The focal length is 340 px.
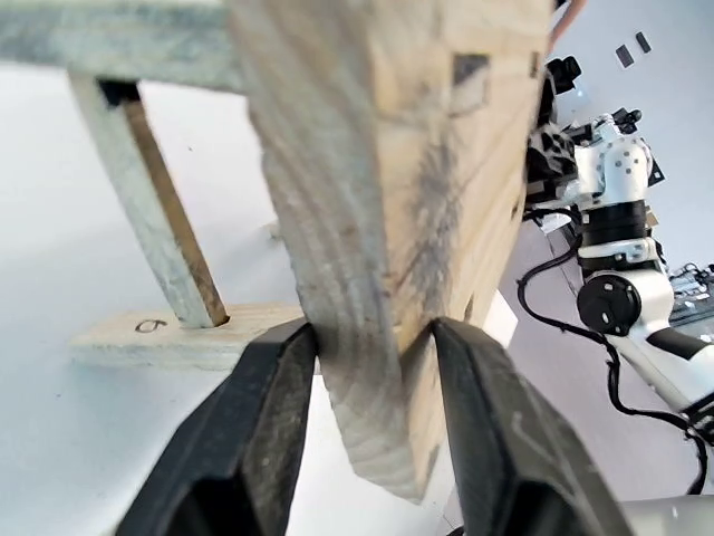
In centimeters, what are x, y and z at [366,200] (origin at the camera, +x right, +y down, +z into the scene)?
(0.0, -1.8, 6.7)

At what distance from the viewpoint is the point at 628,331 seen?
0.350 m

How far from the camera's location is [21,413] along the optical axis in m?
0.193

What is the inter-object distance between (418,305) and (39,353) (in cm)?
24.9

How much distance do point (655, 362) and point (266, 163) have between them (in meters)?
0.418

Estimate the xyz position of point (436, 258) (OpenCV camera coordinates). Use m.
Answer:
(0.021, -0.010, 0.099)

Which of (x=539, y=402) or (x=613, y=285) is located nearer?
(x=539, y=402)

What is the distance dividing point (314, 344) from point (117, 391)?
213 mm

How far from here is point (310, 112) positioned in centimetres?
6.3

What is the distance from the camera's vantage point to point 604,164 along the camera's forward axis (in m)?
0.338

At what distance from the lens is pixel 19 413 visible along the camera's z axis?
0.633ft

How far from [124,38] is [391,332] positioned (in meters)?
0.088

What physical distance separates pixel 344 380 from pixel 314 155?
62mm

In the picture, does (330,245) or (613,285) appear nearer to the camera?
(330,245)

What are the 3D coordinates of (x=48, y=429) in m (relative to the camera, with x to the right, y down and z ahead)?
(-0.190, 0.081, 0.199)

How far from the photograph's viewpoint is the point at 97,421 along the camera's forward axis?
0.216 metres

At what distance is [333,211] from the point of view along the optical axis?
7.0 centimetres

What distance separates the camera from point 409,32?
0.211 feet

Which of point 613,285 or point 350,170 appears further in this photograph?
point 613,285

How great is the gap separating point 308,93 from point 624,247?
0.404 m

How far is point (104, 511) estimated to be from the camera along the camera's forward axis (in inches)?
7.98
